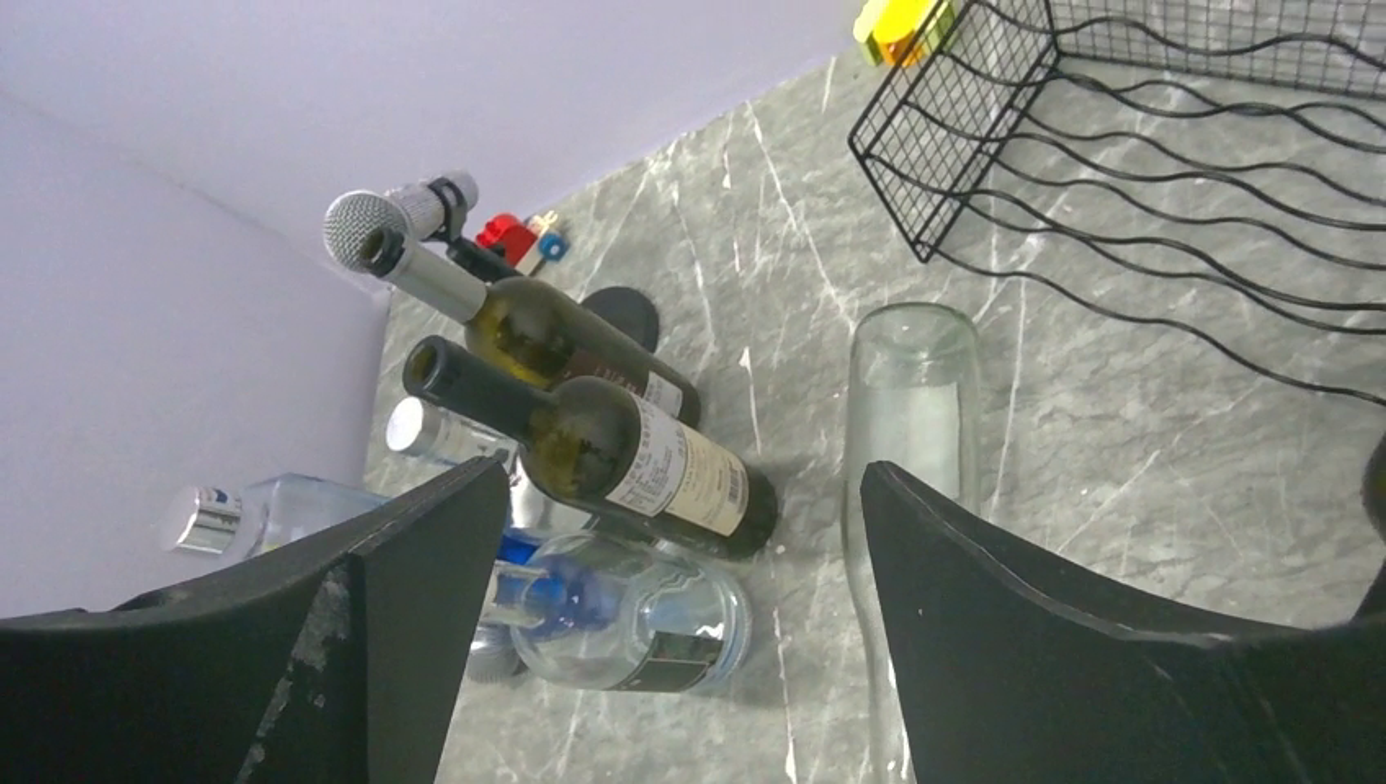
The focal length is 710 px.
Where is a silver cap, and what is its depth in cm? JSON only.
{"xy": [200, 523], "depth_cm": 34.3}
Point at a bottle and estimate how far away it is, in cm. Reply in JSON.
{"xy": [613, 458], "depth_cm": 37.8}
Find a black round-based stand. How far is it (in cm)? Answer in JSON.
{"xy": [618, 302], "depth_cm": 68.0}
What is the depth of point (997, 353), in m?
0.483
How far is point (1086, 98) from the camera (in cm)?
51.7
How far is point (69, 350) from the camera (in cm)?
64.2
